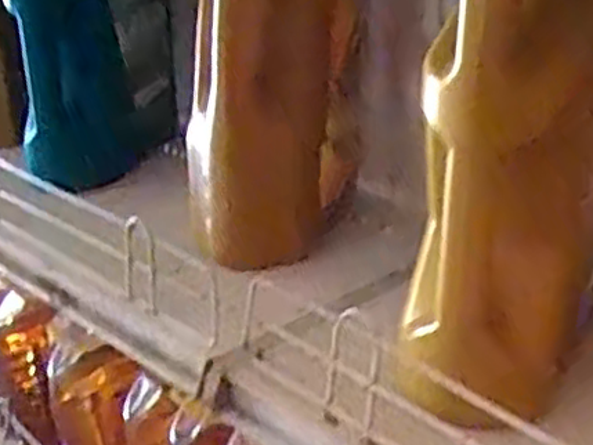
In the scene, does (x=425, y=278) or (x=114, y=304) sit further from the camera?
(x=114, y=304)

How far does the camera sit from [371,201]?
35.67 inches

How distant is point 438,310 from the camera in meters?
0.54

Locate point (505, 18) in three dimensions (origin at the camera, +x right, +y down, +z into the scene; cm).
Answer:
(10.4, -10.2, 46.6)

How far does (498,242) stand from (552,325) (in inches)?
4.01

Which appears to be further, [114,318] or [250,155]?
[250,155]

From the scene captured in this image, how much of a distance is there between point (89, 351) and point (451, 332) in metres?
0.53

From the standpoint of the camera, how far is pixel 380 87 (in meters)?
0.89

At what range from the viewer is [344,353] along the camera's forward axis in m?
0.55

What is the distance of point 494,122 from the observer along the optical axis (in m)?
0.48

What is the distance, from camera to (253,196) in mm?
786

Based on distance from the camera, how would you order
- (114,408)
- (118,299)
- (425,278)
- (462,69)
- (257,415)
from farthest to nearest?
(114,408), (118,299), (257,415), (425,278), (462,69)

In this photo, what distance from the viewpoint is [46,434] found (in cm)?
106.5

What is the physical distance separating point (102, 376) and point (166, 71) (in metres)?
0.32

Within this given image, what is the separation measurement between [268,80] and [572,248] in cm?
32.9

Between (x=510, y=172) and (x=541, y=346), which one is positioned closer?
(x=510, y=172)

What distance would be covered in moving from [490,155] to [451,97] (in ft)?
0.13

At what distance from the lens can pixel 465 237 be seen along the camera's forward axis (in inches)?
20.38

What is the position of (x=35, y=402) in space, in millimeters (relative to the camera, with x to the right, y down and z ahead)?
(-297, 205, 1084)

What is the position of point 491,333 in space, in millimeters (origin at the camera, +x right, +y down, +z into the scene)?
(120, 68, 574)

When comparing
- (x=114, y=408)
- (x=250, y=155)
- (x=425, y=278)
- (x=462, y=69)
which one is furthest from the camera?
(x=114, y=408)

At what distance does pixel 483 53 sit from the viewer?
0.46 meters

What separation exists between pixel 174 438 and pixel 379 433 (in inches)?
15.81
